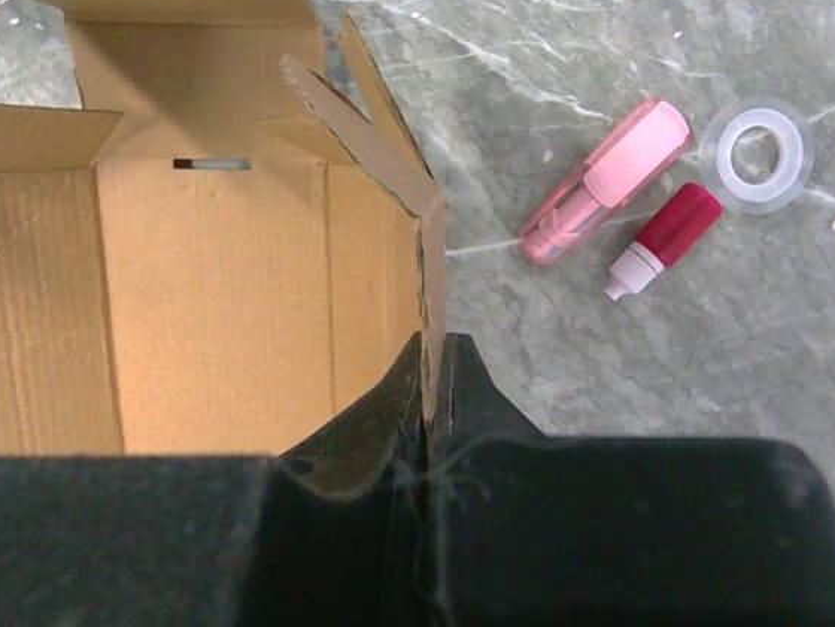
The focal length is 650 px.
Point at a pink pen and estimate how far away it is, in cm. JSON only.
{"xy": [644, 145], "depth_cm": 26.7}
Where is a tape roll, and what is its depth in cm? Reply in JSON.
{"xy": [762, 112], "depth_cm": 27.6}
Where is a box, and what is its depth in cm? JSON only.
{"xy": [196, 223], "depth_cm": 25.6}
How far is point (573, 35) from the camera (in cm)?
27.0
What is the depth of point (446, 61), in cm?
26.6
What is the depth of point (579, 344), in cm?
29.1
